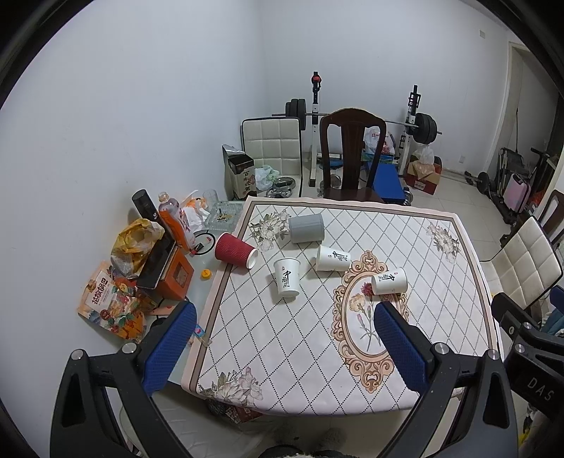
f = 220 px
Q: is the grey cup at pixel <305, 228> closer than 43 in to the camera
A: Yes
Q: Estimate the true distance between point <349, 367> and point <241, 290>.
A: About 13.1 in
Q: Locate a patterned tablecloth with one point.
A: <289, 338>
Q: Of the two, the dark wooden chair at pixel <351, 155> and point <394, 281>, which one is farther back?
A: The dark wooden chair at pixel <351, 155>
